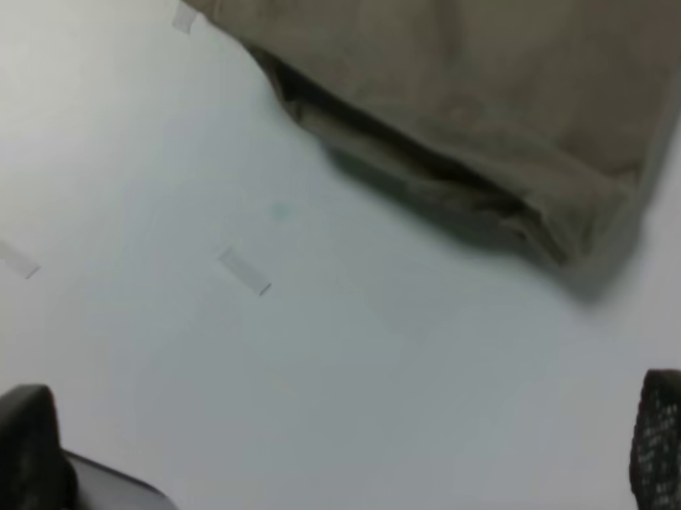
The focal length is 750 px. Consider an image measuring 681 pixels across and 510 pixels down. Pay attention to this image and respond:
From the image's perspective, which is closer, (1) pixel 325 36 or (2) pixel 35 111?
(1) pixel 325 36

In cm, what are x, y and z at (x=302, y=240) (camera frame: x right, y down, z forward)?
(-2.1, -0.8, 40.3)

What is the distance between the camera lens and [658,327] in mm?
407

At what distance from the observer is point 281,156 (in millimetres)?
406

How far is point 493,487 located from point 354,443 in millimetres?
75

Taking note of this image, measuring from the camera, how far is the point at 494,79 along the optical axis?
0.349 meters

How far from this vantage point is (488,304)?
40.5cm

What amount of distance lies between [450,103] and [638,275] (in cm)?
15.8

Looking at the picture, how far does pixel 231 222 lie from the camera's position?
40.2 cm

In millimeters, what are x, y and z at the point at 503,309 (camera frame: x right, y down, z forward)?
(87, 29, 405)

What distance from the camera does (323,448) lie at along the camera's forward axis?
1.295 feet

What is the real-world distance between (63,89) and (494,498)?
314 mm

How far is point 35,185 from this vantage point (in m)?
0.399

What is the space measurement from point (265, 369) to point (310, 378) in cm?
2.5

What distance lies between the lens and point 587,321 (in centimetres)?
40.6

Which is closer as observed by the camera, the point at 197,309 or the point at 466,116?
the point at 466,116

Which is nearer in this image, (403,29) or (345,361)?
(403,29)

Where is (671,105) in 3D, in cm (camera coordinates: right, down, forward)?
(18.0, -8.2, 41.7)

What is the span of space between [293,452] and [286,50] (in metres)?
0.204

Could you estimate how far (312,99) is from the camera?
0.368 metres

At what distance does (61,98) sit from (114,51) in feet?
0.125
